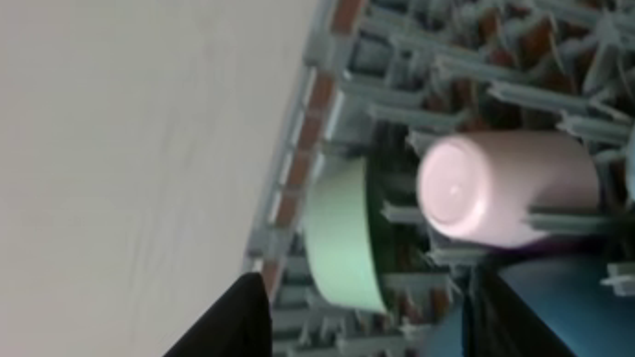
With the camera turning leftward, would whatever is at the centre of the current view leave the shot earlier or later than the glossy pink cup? later
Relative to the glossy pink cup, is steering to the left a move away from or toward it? away from
